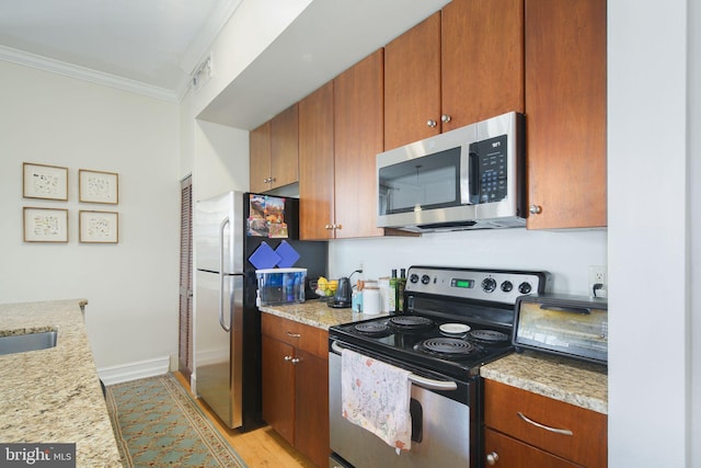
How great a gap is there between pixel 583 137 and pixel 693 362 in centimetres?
74

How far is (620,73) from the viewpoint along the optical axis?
0.91m

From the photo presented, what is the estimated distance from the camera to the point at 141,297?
349 cm

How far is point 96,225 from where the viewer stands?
328 cm

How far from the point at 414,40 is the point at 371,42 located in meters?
0.27

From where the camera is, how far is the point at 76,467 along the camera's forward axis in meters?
0.55

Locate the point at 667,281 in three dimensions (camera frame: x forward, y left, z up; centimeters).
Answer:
(83, -72, -11)

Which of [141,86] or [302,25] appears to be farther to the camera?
[141,86]

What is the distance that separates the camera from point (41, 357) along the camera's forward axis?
1146mm

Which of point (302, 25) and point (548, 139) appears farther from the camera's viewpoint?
point (302, 25)

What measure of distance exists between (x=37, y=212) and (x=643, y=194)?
3.92 m

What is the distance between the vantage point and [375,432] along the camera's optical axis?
1.46 m

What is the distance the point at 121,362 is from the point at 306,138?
2708mm

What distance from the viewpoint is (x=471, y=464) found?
119 centimetres

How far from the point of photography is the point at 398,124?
1919mm

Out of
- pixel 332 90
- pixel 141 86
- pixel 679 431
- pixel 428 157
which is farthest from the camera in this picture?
pixel 141 86

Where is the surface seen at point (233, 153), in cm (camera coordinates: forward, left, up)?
(334, 106, 73)

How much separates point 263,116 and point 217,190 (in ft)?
2.49

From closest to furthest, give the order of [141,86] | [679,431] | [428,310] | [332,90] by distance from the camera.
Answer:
[679,431] → [428,310] → [332,90] → [141,86]

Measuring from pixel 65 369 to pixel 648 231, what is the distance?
5.11 feet

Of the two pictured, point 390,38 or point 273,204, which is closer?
point 390,38

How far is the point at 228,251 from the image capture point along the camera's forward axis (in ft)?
8.24

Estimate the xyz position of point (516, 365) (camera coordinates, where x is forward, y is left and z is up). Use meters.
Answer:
(1.22, -0.55, -0.44)
